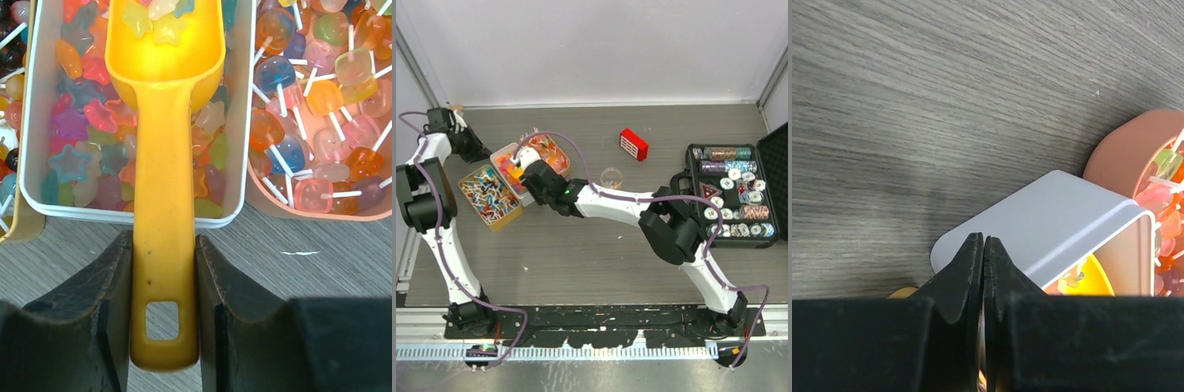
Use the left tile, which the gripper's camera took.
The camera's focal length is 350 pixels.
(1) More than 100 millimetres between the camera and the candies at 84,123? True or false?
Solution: True
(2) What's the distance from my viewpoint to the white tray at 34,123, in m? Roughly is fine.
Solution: Maybe 0.16 metres.
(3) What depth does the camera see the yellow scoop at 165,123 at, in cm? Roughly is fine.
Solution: Its depth is about 14 centimetres.
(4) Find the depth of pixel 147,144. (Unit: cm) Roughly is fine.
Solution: Maybe 13 centimetres.
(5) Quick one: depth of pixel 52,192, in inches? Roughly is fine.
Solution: Somewhere near 7 inches.
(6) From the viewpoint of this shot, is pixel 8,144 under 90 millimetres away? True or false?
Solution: False
